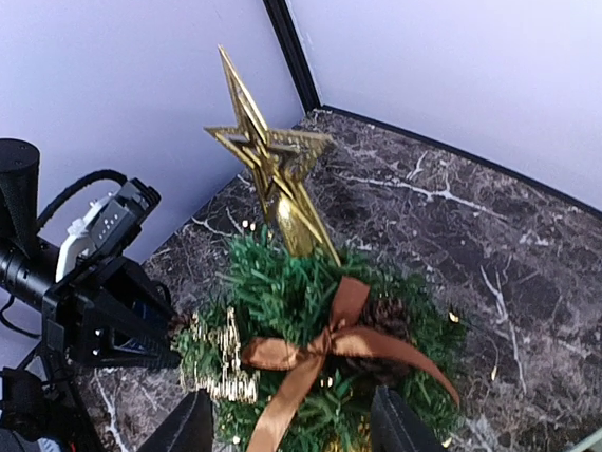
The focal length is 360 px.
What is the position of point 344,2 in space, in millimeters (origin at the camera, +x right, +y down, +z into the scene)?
(75, -370, 521)

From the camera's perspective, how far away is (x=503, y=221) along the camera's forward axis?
452 mm

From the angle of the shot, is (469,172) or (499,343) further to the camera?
(469,172)

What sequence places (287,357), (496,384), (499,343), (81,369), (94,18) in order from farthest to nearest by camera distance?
(81,369), (94,18), (499,343), (496,384), (287,357)

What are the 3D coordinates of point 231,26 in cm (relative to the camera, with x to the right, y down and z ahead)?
(-12.5, -36.6, 58.9)

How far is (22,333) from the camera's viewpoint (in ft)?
1.720

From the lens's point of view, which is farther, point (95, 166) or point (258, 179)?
point (95, 166)

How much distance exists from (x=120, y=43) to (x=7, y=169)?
387 millimetres

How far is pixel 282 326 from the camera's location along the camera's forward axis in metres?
0.150

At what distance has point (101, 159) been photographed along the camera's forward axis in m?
0.528

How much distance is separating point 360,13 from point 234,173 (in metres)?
0.402

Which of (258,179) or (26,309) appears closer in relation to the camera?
(258,179)

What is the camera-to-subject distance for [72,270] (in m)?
0.222

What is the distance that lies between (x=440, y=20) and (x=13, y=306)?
2.769 feet

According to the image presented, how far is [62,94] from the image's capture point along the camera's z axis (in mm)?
439

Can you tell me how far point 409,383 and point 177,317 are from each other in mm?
195

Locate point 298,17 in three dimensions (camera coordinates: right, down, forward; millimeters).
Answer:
(-3, -403, 622)

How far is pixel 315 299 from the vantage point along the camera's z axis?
0.151m

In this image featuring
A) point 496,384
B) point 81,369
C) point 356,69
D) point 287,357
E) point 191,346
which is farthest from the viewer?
point 356,69

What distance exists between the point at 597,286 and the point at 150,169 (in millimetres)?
714

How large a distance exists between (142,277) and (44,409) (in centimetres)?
32.2

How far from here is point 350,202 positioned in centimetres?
55.5

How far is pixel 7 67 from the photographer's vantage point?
0.361 metres
